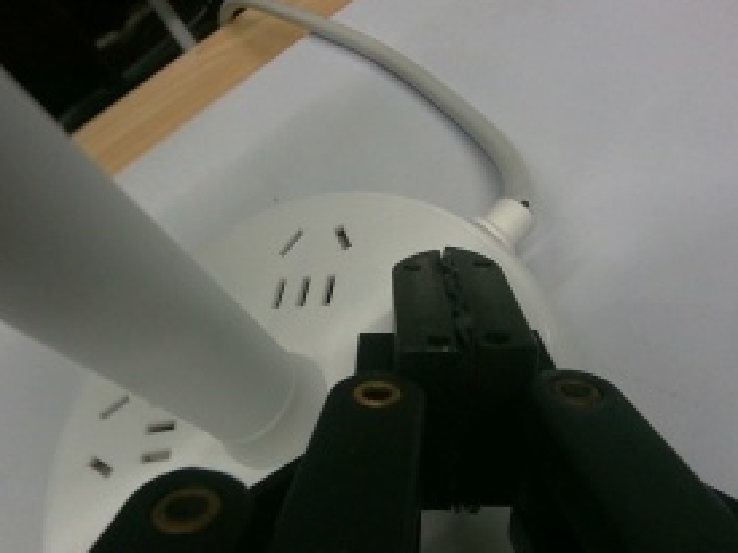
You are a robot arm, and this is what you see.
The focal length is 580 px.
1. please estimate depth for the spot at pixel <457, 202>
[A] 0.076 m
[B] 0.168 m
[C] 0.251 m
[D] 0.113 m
[B] 0.168 m
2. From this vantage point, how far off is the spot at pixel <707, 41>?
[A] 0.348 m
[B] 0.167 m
[B] 0.167 m
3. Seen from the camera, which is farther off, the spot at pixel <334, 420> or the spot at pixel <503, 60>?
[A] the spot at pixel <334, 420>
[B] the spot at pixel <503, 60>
[B] the spot at pixel <503, 60>
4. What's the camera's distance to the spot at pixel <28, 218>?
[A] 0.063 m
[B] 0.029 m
[A] 0.063 m
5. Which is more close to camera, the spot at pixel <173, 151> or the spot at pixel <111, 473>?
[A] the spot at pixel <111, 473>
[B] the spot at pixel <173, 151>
[A] the spot at pixel <111, 473>
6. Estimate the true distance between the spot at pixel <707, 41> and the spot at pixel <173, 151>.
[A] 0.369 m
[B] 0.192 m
[B] 0.192 m
